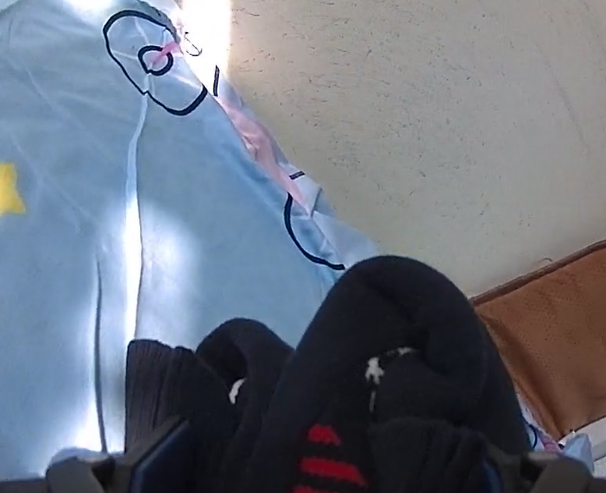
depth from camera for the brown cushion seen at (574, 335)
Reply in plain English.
The z-distance from the camera to the brown cushion seen at (574, 335) is 627 millimetres.
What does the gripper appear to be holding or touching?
Dark knitted fabric with red marks
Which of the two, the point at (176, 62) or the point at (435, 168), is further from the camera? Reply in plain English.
Comparing the point at (435, 168) and the point at (176, 62), the more distant object is the point at (435, 168).
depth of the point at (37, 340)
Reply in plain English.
The distance between the lens and the point at (37, 340) is 157 millimetres.
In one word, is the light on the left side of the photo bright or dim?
Bright
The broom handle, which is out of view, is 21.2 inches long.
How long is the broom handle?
The broom handle is 21.2 inches long.
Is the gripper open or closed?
It looks open
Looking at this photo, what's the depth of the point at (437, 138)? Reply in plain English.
From where the picture was taken, the point at (437, 138) is about 489 millimetres away.
